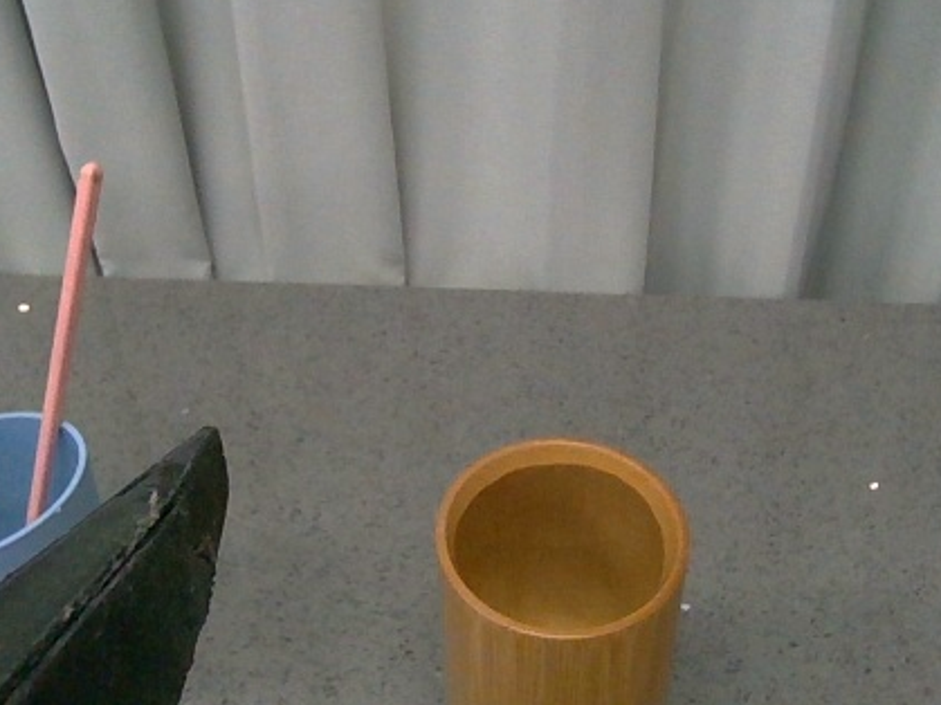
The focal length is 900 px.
How far are the tips of the gripper jaws from the cup @ x=562, y=542? (Unit: meters) Roughly is fine. Digits only. -> 0.25
